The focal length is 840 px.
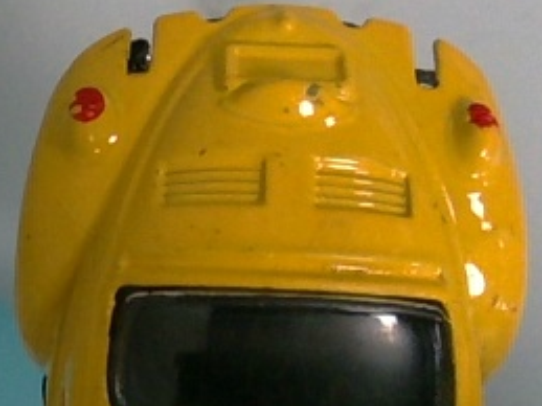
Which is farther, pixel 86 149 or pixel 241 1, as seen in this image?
pixel 241 1

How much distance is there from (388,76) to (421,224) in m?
0.01

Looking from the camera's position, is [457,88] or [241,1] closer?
[457,88]

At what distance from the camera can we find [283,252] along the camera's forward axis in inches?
2.62

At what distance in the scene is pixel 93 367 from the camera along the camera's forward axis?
64 mm

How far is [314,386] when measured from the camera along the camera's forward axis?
0.07m

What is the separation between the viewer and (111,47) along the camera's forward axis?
0.244 feet

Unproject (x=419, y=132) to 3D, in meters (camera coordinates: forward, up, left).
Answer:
(0.076, 0.006, -0.012)

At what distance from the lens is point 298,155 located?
2.75 inches

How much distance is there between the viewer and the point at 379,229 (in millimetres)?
69

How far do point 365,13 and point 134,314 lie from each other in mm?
218

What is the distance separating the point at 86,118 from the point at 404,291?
0.03 metres

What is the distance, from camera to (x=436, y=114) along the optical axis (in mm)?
77

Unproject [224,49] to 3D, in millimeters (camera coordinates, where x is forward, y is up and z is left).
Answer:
(73, 13, 4)

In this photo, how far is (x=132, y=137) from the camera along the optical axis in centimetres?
7.1

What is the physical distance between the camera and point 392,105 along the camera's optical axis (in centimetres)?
7.5

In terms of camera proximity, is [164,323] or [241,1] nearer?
[164,323]

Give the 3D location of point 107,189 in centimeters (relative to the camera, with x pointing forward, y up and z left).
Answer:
(7.0, 0.1, 1.4)
